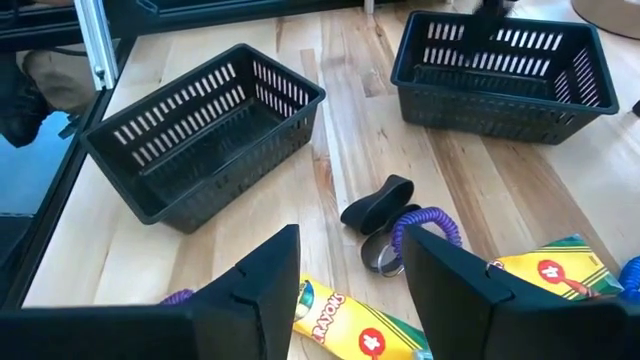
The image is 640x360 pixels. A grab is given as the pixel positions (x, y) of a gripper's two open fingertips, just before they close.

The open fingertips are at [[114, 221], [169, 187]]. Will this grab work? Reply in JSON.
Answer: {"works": true}

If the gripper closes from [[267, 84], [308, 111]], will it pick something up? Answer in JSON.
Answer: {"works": false, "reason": "too_narrow"}

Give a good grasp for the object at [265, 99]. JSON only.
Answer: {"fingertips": [[126, 221], [160, 188]]}

